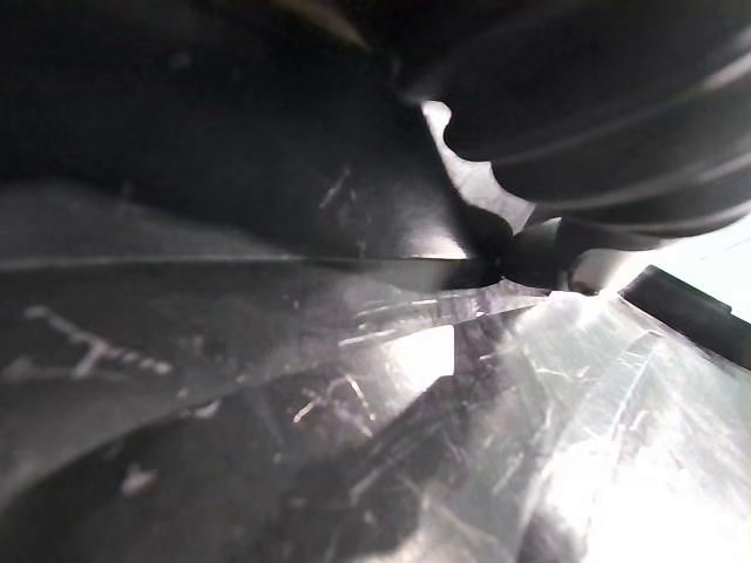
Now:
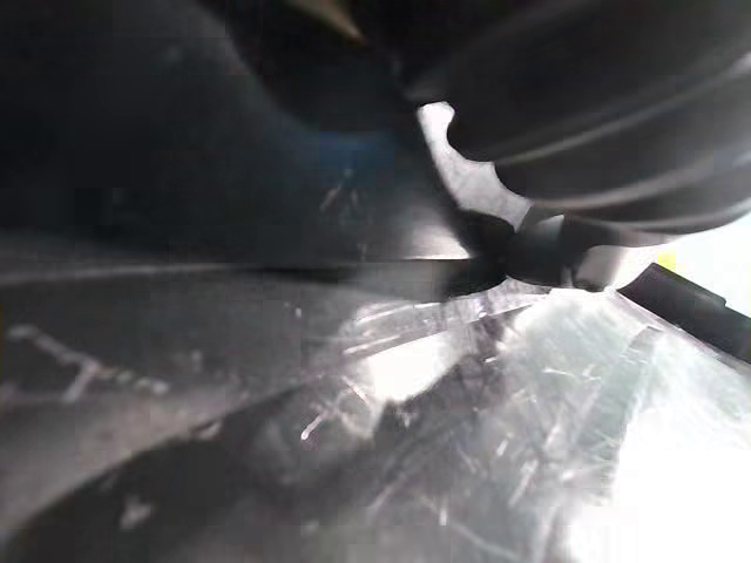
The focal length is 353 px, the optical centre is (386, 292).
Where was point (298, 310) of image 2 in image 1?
moved
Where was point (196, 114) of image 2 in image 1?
on the gripper
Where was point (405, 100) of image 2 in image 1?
on the gripper
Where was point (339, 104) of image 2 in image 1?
on the gripper
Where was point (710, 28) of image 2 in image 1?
on the gripper
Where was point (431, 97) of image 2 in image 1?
on the gripper
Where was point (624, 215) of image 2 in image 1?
on the gripper
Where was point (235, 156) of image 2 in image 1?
on the gripper
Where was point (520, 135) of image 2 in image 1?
on the gripper
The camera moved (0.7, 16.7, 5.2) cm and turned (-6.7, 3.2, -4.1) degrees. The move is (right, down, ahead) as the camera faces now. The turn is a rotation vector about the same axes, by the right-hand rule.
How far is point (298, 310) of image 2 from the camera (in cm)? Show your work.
In image 1: it moved, so can't triangulate
Depth by eye ≈ 6.5 cm
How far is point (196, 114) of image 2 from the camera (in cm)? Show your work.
In image 1: it moves with the camera, so can't triangulate
Depth by eye ≈ 5.3 cm
